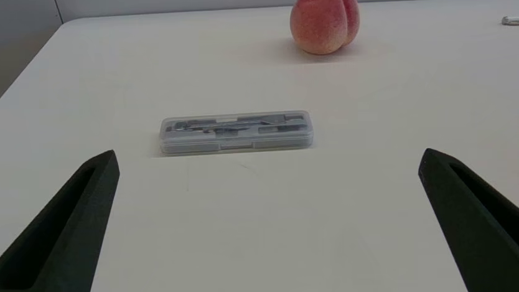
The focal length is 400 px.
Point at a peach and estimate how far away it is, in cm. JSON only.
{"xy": [325, 12], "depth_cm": 41.7}
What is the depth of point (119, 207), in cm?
28.8
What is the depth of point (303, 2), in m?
0.427
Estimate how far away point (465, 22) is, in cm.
51.6
